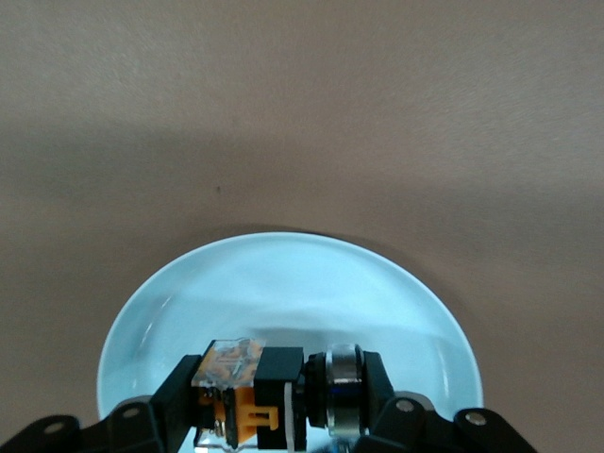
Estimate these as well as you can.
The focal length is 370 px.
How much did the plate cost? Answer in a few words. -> Can't tell from the photo
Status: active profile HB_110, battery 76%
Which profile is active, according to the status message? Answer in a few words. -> Profile HB_110
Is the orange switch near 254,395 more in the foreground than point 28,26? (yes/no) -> Yes
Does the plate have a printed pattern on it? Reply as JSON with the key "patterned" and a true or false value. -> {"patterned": false}
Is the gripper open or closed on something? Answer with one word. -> Closed
